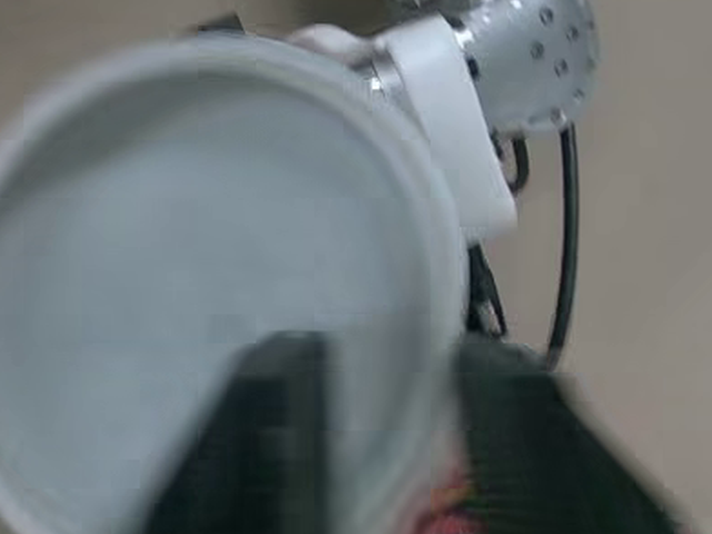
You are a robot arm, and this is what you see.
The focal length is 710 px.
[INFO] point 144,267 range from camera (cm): 10
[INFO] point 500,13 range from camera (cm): 22
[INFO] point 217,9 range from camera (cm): 23
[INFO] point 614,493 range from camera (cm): 7
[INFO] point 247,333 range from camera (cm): 10
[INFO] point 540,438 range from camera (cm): 7
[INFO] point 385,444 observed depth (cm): 10
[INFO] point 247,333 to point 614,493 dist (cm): 6
